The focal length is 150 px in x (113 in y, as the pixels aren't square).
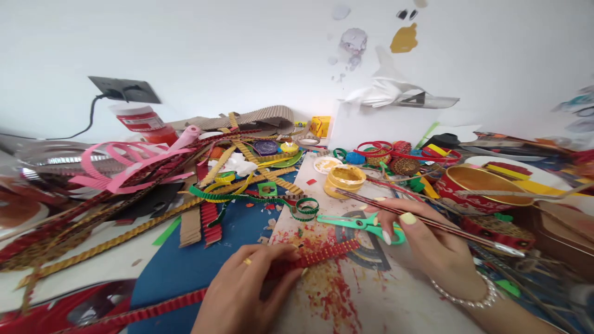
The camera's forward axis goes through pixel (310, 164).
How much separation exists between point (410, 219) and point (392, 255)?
11.1 cm

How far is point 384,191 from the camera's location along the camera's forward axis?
289 mm

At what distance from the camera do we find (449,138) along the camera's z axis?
1.201 ft

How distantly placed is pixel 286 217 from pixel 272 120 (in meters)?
0.455

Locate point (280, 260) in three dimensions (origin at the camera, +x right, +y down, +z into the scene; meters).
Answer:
(-0.033, 0.142, 0.163)

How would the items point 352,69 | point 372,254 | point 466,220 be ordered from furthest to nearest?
1. point 352,69
2. point 466,220
3. point 372,254

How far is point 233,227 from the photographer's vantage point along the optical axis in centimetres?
21.1

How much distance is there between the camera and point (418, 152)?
36.3 centimetres

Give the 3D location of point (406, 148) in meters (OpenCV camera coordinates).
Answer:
(0.222, -0.051, 0.337)

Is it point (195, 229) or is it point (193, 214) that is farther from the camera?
point (193, 214)

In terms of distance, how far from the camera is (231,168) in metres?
0.253

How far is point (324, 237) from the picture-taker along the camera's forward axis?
20.2 cm

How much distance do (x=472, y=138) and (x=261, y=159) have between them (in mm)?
646

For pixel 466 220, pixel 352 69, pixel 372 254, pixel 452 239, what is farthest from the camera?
pixel 352 69

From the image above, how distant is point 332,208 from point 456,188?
0.218 m

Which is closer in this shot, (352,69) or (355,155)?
(355,155)

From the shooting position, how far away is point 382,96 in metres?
0.278

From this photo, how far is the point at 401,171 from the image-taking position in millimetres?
310

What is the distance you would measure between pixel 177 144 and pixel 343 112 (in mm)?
350

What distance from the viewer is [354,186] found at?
0.833ft

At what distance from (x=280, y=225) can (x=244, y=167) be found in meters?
0.139

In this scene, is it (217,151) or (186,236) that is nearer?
(186,236)

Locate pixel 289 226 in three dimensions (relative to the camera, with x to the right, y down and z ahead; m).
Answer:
(-0.029, 0.118, 0.211)
